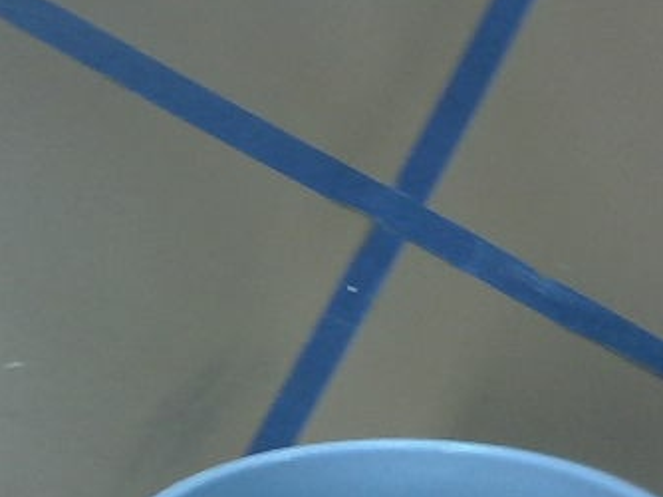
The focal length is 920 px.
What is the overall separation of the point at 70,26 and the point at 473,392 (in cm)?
13.8

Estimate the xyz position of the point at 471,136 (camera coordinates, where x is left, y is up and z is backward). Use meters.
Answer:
(-0.036, 0.029, -0.238)

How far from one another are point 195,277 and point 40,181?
4.5 cm

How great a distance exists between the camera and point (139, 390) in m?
0.229

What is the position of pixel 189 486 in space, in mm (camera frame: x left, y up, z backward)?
(23, -39, -150)

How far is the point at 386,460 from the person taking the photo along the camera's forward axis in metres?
0.152

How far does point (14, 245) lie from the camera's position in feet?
0.753

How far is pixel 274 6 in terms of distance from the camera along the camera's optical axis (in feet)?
0.777

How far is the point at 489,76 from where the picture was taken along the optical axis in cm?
24.0

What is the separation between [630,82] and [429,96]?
0.053 metres

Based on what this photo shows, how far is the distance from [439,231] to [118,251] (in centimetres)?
8.2

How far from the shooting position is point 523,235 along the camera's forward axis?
0.238 metres

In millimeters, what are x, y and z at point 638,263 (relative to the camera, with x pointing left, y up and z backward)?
(-79, -4, -239)

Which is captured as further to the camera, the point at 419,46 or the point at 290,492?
the point at 419,46

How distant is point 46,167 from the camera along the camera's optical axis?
0.231 m

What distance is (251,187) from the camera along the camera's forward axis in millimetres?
234

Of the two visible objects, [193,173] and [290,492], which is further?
[193,173]

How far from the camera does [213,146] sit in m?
0.234

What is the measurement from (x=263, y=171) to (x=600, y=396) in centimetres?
10.4

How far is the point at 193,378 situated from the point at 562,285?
0.097m
